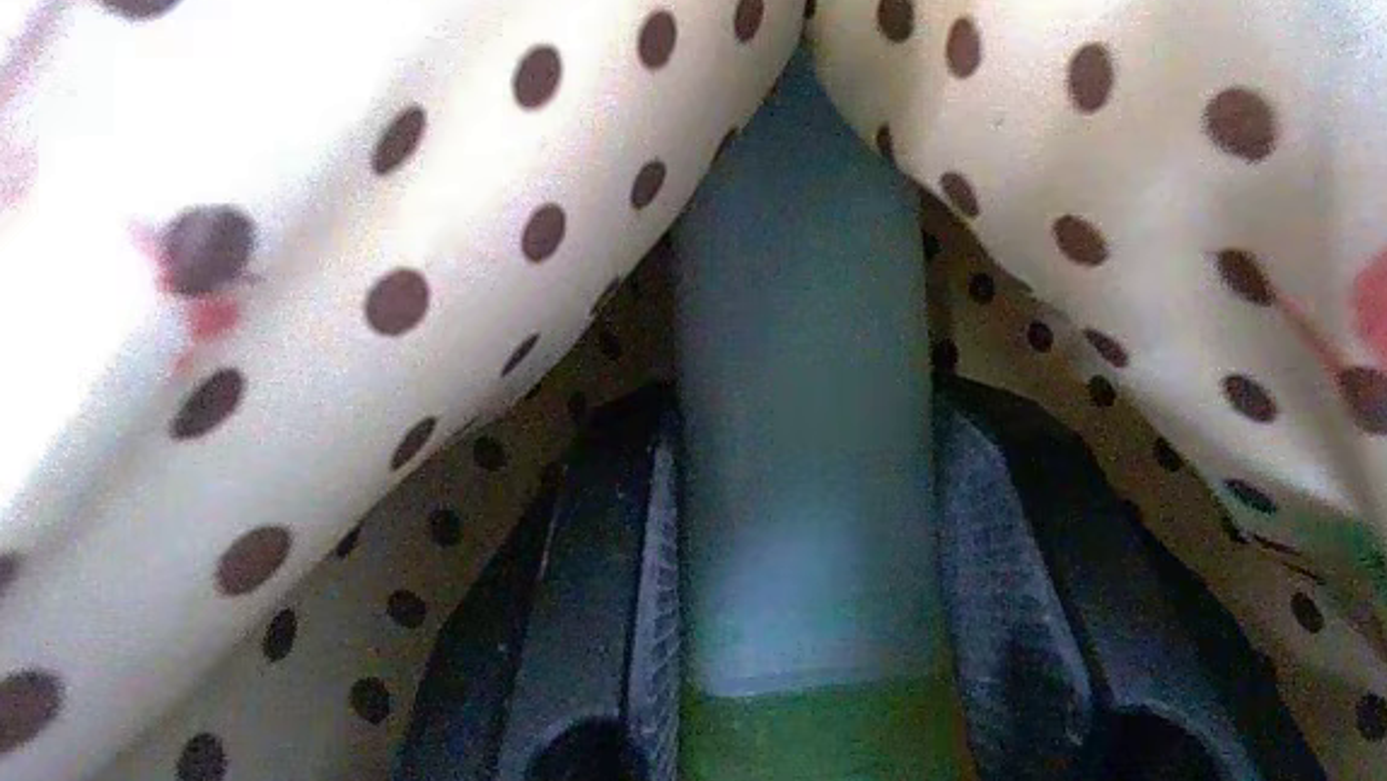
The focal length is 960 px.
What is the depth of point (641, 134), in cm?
6.7
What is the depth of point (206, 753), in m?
0.070
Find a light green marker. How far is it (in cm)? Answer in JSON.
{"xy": [801, 475], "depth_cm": 8.5}
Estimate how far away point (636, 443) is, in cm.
8.1
